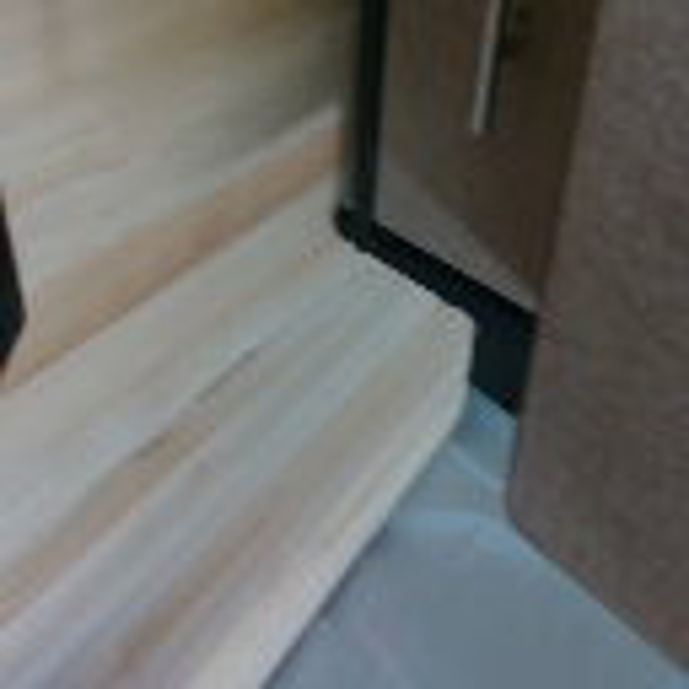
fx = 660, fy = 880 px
Query: Are the camera and the spot at pixel (304,164) less than 80 cm apart?
Result: yes
Query: Depth estimate for the spot at pixel (191,357), please.
Result: about 44 cm
Query: Between the spot at pixel (454,427) and the spot at pixel (562,363), which is nearer the lens?
Result: the spot at pixel (562,363)
Query: What's the distance between the spot at pixel (250,174) and the spot at pixel (670,115)?
Result: about 27 cm
Query: Need depth of the spot at pixel (223,131) from the camera.
Result: about 41 cm
Query: the spot at pixel (250,174) further than 30 cm from cam
Result: yes
Query: How long would a straight line from the spot at pixel (562,363) to the spot at pixel (454,427) be?
Result: about 54 cm
Query: How far is it from the spot at pixel (304,164) over to the spot at pixel (223,131)?
Result: about 7 cm
